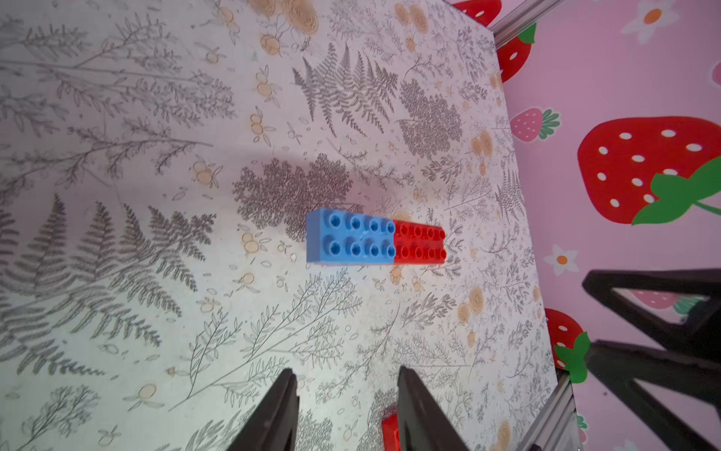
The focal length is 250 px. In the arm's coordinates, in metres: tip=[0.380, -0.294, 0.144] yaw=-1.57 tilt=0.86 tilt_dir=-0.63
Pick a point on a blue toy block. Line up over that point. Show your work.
Blue toy block: at (349, 238)
Going straight down, the gripper lands at: (256, 328)
Error right in the picture ≈ 0.034 m
Error up in the picture ≈ 0.060 m
Picture right, in the arm's axes = (cos(yaw), sin(yaw)) = (cos(-1.57), sin(-1.57)) = (0.001, -1.000)
Picture up, in the arm's axes = (-sin(yaw), cos(yaw)) = (1.000, 0.001)
Move = error right × picture right + error up × picture up = 0.034 × (0.001, -1.000) + 0.060 × (1.000, 0.001) = (0.060, -0.034) m
Target = tip + move = (0.380, -0.294) + (0.060, -0.034) = (0.440, -0.328) m
Distance to move = √(0.060² + (-0.034)²) = 0.069 m
Lined up to begin with (within 0.02 m)? 0.069 ≥ 0.02, so no
